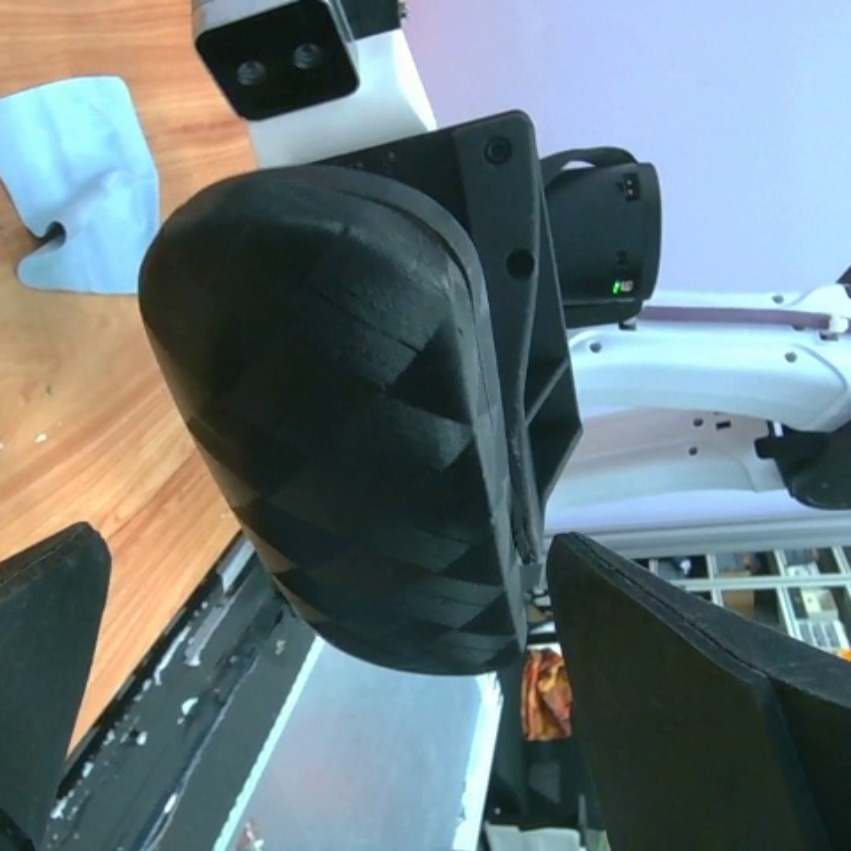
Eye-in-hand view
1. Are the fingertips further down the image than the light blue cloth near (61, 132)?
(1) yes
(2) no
1
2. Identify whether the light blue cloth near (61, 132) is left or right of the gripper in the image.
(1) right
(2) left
2
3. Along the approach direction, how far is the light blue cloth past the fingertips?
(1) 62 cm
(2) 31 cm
2
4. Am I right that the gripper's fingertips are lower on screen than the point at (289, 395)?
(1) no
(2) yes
2
